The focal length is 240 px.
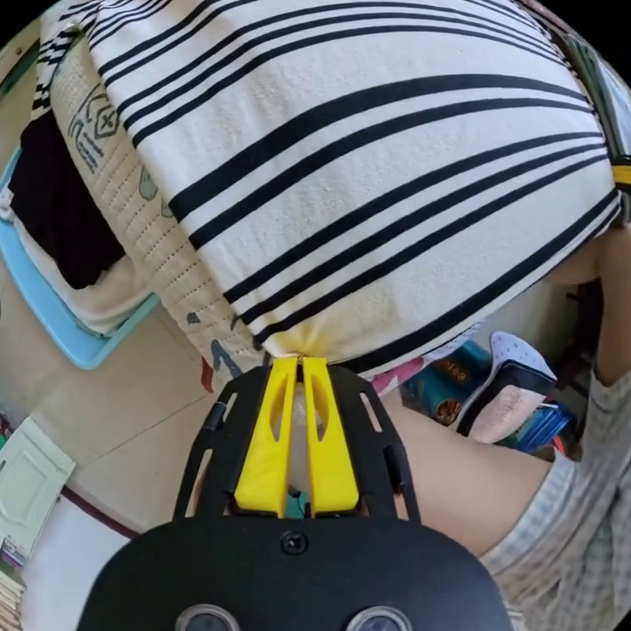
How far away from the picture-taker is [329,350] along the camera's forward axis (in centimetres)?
16.3

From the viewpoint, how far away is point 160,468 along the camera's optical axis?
0.77 m

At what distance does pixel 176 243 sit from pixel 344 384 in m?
0.14

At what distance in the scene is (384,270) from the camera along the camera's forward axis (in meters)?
0.14

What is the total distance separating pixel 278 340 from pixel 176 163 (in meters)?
0.13

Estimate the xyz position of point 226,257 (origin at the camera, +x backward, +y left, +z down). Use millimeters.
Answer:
(-133, 51, -35)

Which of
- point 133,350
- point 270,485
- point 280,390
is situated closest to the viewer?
point 270,485

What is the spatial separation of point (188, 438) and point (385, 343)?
0.90 metres

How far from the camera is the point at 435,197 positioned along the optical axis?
131mm

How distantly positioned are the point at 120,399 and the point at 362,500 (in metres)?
0.97

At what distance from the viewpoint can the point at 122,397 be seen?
65.5 cm

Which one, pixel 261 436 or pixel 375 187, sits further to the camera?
pixel 375 187

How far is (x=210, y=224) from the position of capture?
0.13m

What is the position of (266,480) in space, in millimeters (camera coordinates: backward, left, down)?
(-58, 14, 48)

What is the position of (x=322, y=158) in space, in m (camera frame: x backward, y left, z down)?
(-0.120, -0.005, -0.088)

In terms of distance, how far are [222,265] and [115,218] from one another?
110 mm

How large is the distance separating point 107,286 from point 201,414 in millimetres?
548

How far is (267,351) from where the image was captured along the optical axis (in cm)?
16.3

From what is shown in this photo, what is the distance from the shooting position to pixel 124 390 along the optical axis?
2.130 feet

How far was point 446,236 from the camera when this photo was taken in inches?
5.48

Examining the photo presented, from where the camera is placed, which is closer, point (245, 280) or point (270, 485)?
point (270, 485)

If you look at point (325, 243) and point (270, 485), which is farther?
point (325, 243)

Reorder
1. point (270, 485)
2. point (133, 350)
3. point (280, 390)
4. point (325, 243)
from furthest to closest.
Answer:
point (133, 350)
point (325, 243)
point (280, 390)
point (270, 485)
